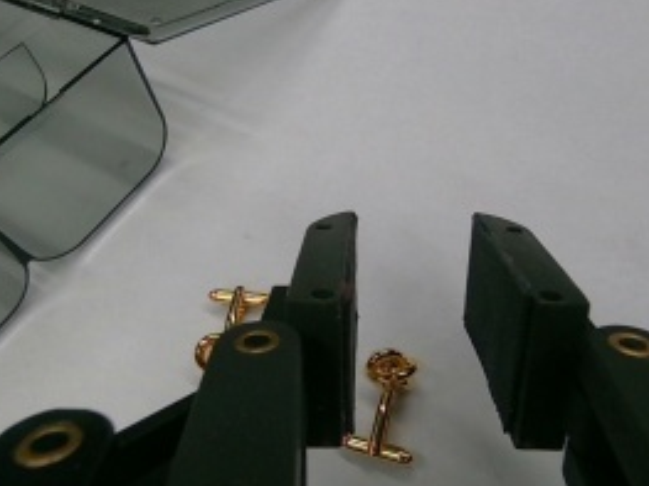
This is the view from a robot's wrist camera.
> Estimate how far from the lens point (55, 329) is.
16 cm
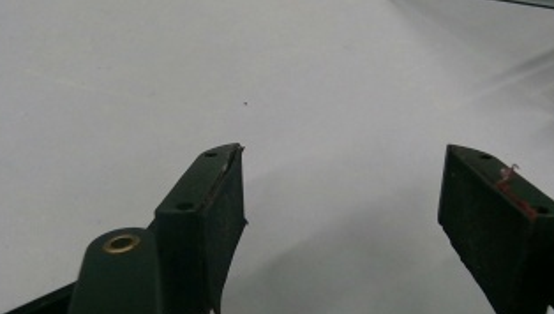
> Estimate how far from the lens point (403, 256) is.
12 cm
